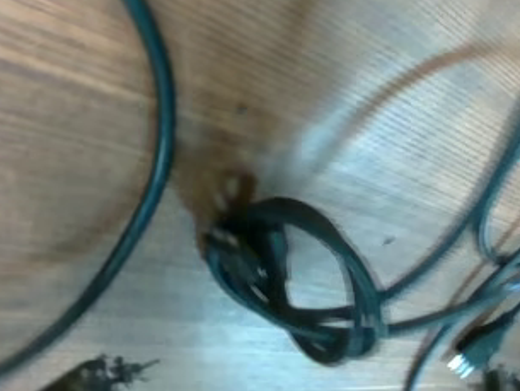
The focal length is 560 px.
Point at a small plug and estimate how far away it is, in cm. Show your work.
Location: (478, 347)
Endpoints: (454, 373), (511, 316)
Size in the image = √((511 − 454)² + (373 − 316)²) = 81 px
Actual size ≈ 5.5 cm
Distance from the camera = focal length × actual size / size in the image = 560 × 5.5 / 81 = 38.0 cm
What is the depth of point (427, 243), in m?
0.278
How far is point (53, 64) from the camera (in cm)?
14.5
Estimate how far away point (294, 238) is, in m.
0.227
